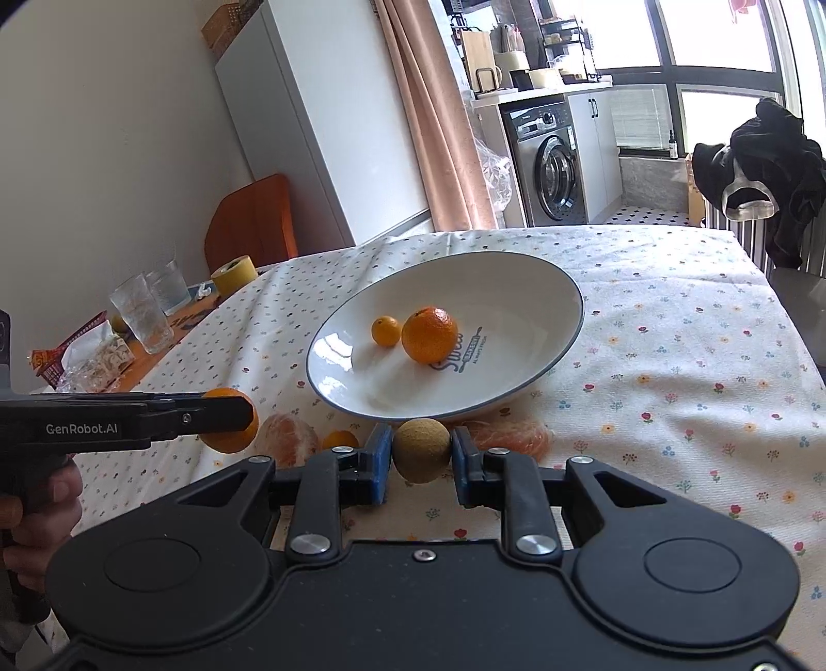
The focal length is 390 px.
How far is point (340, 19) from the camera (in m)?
0.842
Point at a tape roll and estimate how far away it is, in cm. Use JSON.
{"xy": [233, 275], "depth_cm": 59.1}
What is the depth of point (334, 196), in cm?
103.3
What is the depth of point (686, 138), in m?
1.847
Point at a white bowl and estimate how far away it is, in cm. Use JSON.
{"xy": [514, 308], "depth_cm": 30.5}
